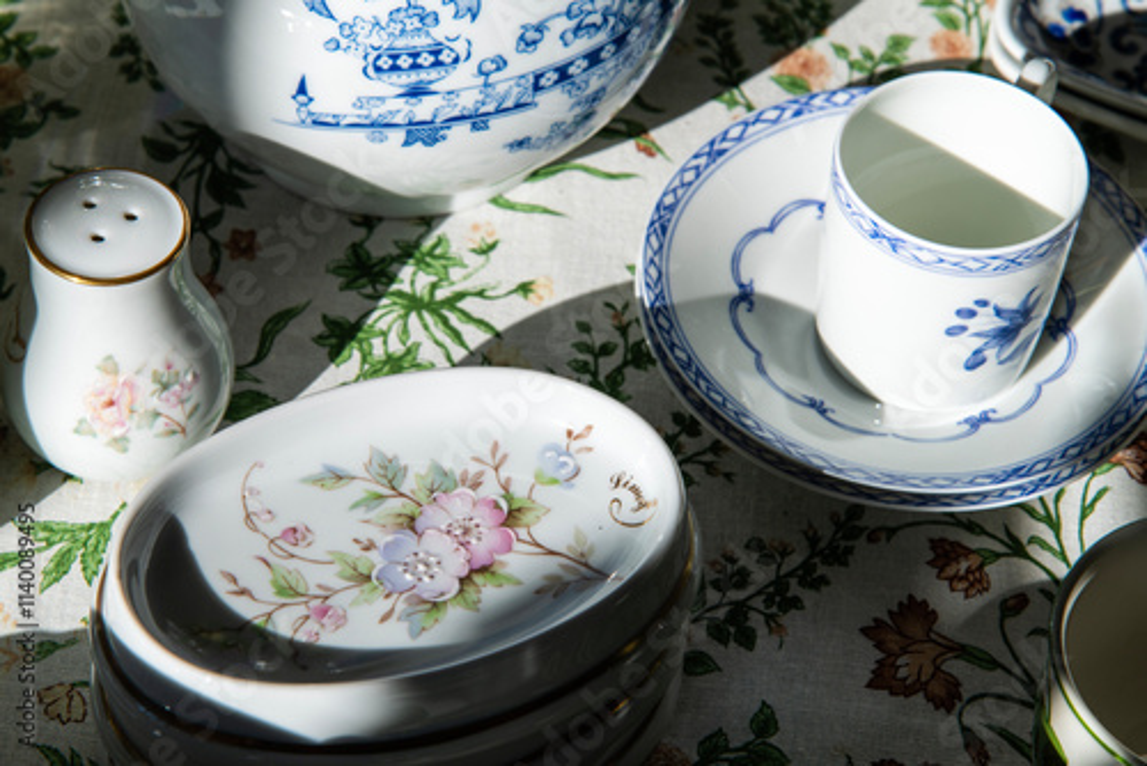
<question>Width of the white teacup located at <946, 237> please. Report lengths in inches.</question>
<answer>Just about 2 in.</answer>
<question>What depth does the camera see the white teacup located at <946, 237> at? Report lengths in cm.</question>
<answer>It's 57 cm away.</answer>
